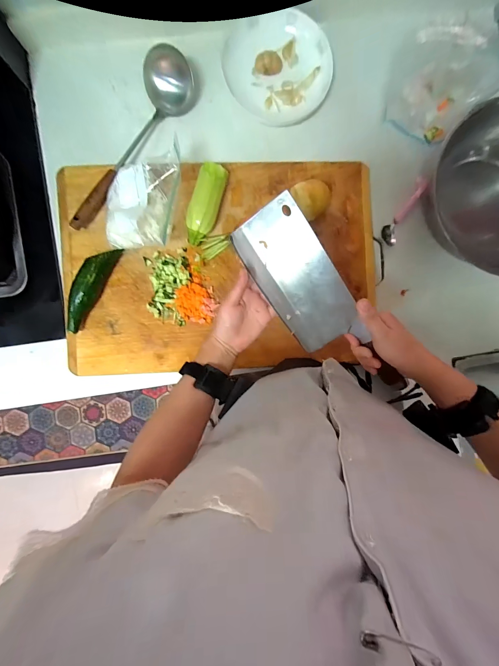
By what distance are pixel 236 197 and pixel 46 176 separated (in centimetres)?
35.1

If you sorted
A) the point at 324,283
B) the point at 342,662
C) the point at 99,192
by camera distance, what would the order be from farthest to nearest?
1. the point at 99,192
2. the point at 324,283
3. the point at 342,662

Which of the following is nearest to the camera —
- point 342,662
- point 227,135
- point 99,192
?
point 342,662

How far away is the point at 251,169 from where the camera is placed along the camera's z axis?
1.712 feet

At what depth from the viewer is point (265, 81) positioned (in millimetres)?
541

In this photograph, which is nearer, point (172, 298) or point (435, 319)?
point (172, 298)

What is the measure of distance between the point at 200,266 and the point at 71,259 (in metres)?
0.23

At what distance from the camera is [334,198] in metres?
0.53

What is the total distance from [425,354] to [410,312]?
0.26 metres

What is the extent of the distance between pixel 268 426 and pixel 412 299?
16.62 inches

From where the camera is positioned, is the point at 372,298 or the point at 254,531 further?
the point at 372,298

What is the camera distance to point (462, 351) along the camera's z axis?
58.4 cm

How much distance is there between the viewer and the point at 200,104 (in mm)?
532

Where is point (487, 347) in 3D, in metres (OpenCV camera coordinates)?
(0.476, 0.028, 0.587)

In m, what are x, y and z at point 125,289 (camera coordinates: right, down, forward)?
(-0.217, -0.076, 0.514)

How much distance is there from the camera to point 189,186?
51.7cm

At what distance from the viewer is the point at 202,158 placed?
0.55 m

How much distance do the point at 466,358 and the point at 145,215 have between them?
2.200ft

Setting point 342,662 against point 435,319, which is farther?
point 435,319

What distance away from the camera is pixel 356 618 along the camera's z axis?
0.15 meters

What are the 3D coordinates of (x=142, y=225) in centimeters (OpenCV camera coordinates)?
(-17.3, -17.4, 47.6)

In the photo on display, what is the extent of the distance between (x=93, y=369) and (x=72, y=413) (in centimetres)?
98.5

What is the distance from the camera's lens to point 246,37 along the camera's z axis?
0.52 meters
